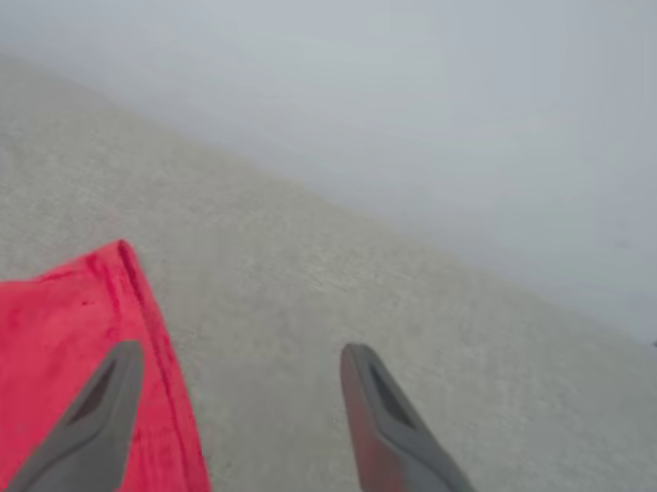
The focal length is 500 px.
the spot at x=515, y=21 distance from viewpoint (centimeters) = 37.3
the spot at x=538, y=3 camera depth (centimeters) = 36.2
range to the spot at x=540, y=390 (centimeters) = 30.5
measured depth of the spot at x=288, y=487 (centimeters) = 22.4
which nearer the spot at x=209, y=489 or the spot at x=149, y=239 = spot at x=209, y=489
